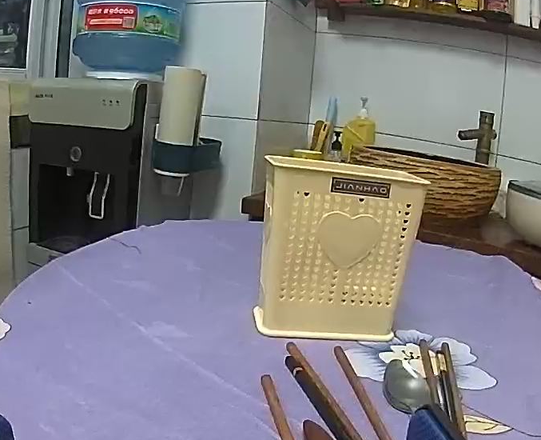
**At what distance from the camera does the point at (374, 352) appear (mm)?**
427 mm.

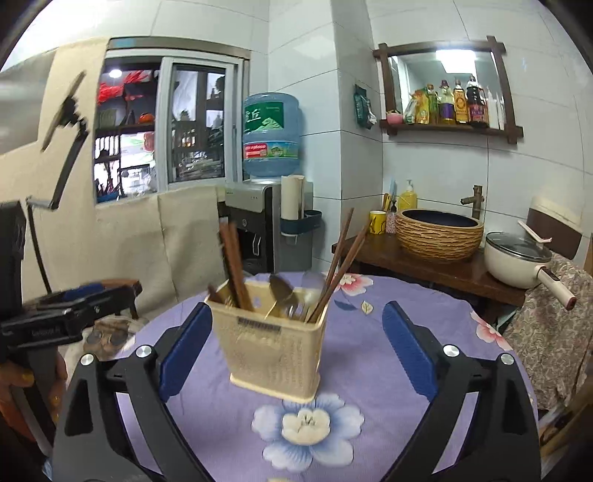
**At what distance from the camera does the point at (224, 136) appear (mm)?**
1065 mm.

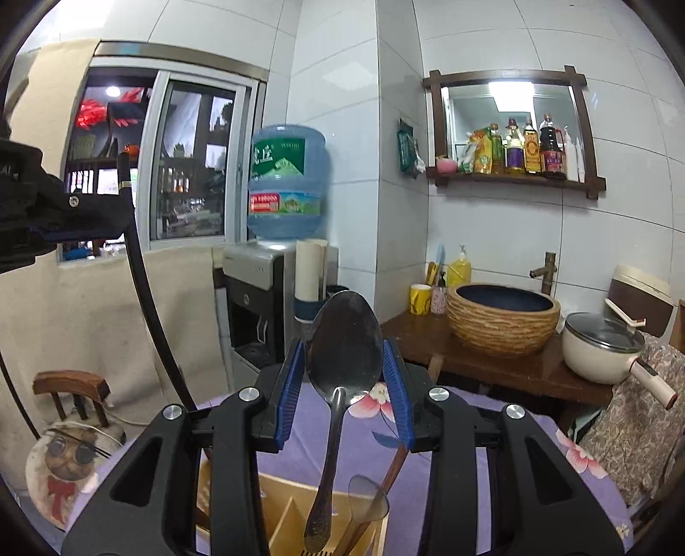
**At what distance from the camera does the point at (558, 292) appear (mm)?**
761 mm.

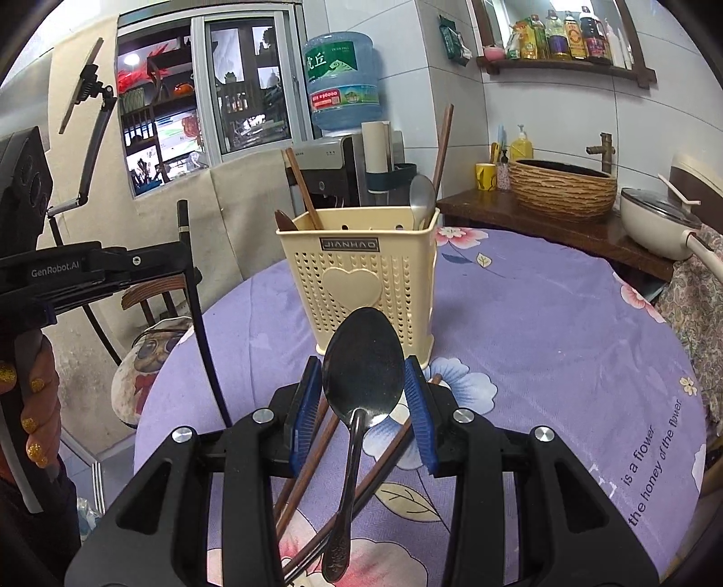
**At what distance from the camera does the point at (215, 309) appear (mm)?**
444 mm.

